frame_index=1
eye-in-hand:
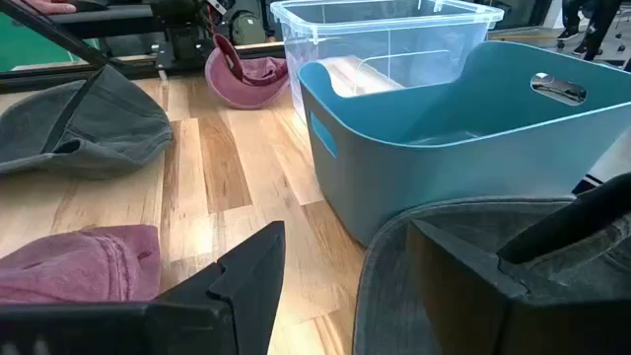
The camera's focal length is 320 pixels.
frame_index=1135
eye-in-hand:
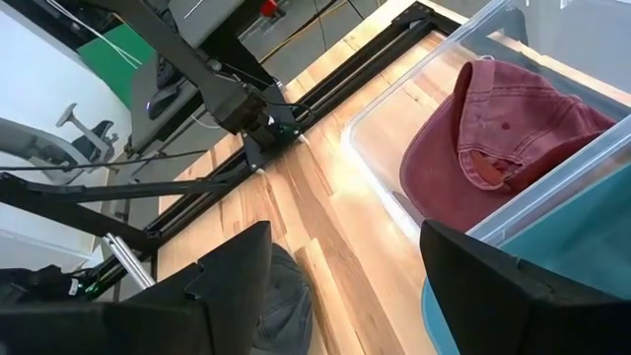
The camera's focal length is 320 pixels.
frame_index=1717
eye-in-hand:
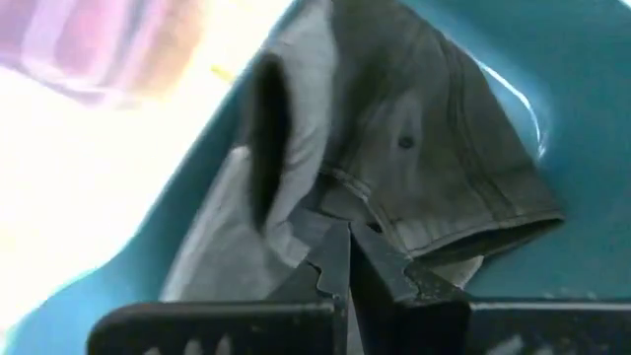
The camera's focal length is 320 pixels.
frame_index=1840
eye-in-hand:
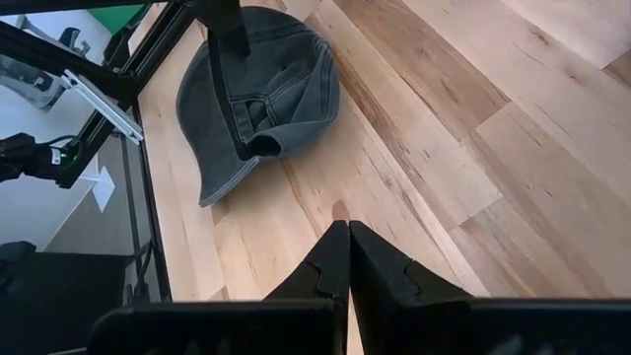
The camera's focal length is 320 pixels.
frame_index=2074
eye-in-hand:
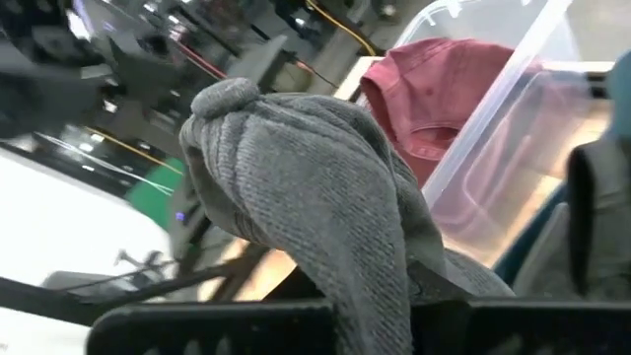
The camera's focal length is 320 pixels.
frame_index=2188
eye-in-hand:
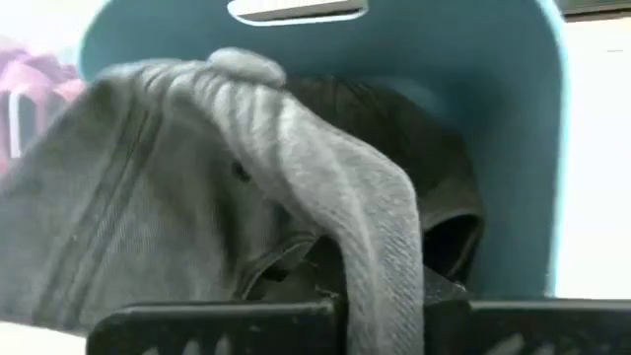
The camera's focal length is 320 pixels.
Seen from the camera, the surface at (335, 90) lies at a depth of 0.184 metres.
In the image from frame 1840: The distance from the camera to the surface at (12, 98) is 2.469 metres.
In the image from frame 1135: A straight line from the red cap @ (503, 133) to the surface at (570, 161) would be 0.149 metres long.
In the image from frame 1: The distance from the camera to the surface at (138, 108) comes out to 0.441 metres.
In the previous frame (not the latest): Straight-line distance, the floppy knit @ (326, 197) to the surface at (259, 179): 0.017 metres.
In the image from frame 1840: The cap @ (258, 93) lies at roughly 0.369 metres from the camera.
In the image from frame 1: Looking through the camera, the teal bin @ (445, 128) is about 0.418 metres away.
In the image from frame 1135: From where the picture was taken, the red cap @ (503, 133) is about 0.351 metres away.
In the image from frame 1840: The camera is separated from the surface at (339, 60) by 0.321 metres.
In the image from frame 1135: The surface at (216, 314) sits 0.063 metres from the camera.
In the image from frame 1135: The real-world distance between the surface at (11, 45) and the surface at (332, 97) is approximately 3.359 metres.
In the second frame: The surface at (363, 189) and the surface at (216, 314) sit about 0.433 metres from each other.
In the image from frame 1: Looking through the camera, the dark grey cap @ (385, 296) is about 0.220 metres away.
